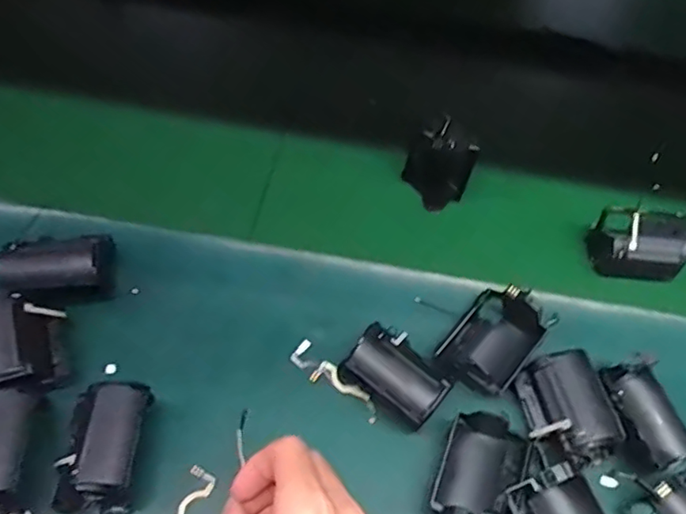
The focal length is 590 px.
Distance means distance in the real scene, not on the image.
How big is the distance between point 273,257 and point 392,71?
1.706 ft

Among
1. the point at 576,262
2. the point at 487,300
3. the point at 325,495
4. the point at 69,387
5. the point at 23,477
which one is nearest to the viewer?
the point at 325,495

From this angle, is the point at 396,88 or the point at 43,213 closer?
the point at 43,213

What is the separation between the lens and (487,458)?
0.379 metres

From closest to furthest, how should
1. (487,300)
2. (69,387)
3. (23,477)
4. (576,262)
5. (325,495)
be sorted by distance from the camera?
(325,495), (23,477), (69,387), (487,300), (576,262)

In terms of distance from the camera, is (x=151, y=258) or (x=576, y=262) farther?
(x=576, y=262)

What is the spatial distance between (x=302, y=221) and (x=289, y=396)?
182 millimetres

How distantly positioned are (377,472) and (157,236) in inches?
9.20

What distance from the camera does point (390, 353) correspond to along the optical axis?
1.270 feet

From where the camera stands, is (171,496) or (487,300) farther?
(487,300)

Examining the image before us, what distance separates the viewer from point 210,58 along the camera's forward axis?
102.2 cm

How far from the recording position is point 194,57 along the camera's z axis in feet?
3.170

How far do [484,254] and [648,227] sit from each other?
177 millimetres

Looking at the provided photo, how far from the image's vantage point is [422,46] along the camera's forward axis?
2.873 ft

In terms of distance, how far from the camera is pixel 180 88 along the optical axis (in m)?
0.980

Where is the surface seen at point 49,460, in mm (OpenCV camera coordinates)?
(-171, 119, 352)

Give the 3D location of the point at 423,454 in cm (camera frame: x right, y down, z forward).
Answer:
(5.3, 12.9, 38.5)

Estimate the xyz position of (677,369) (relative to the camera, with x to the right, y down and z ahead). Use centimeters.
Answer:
(25.1, 8.5, 43.5)

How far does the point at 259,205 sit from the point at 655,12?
2.467 ft

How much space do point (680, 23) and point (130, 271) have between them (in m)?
0.914

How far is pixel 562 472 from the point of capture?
1.145 ft

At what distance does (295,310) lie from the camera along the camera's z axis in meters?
0.432

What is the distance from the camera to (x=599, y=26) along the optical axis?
0.887 metres
